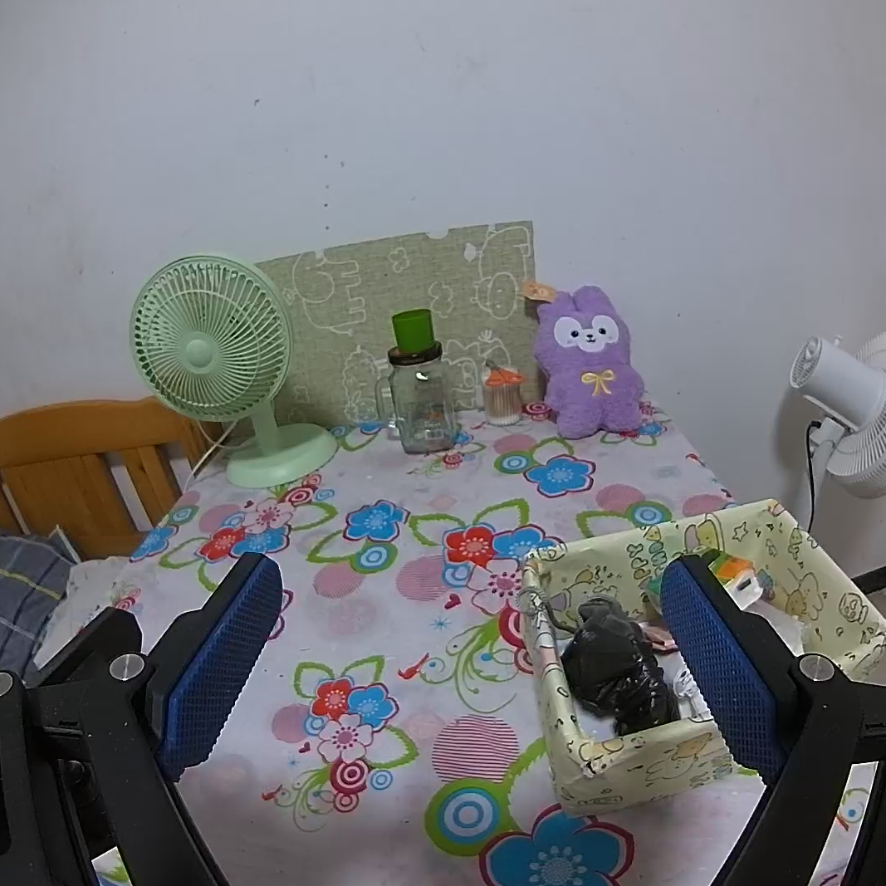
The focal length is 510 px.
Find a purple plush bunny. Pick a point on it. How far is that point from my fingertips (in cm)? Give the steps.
Where the fingertips would meet: at (474, 560), depth: about 12.9 cm
Purple plush bunny: at (586, 365), depth: about 66.2 cm
Ahead = object depth - fingertip depth = 66.2 - 12.9 = 53.3 cm
Right of the fingertips: about 15.3 cm
Down from the fingertips: about -10.8 cm
Straight-line distance = sqrt(ahead^2 + right^2 + down^2) = sqrt(53.3^2 + 15.3^2 + (-10.8)^2) = 56.5 cm
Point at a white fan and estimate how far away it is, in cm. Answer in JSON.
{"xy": [873, 412], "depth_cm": 60.9}
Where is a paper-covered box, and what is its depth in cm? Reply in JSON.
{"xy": [839, 599], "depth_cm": 23.8}
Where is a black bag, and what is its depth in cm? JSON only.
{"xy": [616, 669], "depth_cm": 25.1}
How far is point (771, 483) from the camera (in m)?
0.885
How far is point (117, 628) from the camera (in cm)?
10.9
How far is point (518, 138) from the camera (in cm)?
65.5
